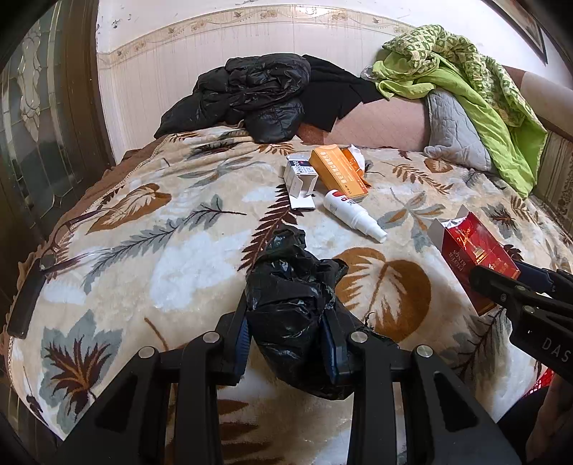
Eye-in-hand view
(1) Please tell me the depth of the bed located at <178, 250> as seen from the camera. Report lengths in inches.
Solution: 8.7 in.
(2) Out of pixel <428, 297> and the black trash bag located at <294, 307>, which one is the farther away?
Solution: Pixel <428, 297>.
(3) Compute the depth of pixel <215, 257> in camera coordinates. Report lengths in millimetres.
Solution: 222 mm.
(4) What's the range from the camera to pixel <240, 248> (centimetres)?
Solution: 23.4 cm.
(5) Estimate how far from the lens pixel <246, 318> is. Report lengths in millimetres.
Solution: 91 mm.
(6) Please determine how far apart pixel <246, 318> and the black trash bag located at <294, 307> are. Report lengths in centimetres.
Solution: 2.2 cm.
